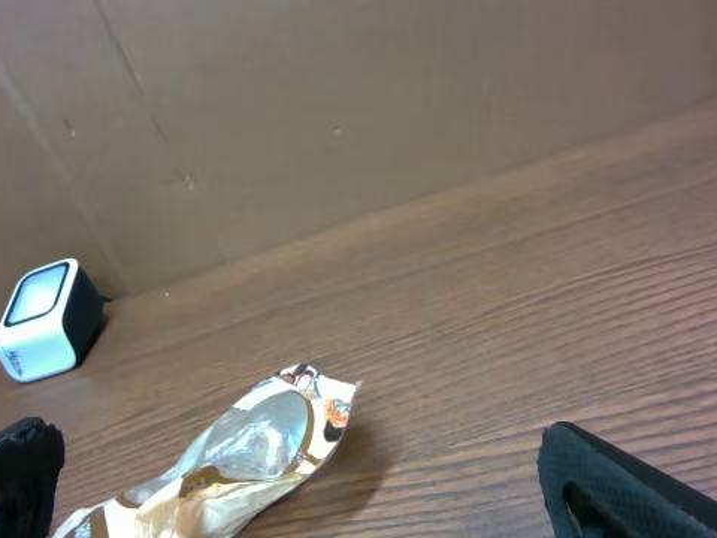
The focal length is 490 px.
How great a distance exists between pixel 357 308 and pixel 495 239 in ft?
0.486

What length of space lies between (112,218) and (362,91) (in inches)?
13.80

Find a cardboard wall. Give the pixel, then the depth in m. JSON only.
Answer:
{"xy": [357, 103], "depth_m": 0.558}

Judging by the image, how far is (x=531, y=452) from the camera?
0.276 m

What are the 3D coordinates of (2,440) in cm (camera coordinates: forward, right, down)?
(7.3, -5.8, 2.8)

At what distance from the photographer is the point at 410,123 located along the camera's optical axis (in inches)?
22.63

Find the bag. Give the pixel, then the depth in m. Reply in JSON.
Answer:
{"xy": [262, 440], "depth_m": 0.271}

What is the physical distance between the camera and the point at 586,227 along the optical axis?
0.449 metres

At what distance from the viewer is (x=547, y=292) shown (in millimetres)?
389

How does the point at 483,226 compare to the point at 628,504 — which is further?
the point at 483,226

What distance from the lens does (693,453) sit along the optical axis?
252 mm

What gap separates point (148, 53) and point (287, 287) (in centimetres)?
30.0

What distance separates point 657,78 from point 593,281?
1.110ft

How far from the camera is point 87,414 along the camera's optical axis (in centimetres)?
43.1

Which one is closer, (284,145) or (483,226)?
(483,226)

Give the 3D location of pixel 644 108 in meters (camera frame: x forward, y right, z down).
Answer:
(0.593, 0.329, -0.187)

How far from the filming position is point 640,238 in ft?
1.353

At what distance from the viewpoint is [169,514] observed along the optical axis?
237 mm
